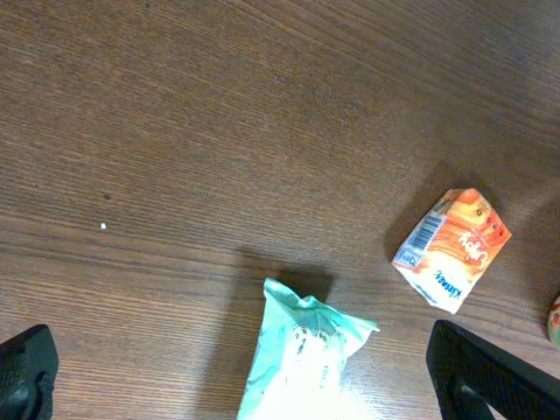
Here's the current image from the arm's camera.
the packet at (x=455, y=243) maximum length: 3 inches
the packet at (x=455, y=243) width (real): 2 inches
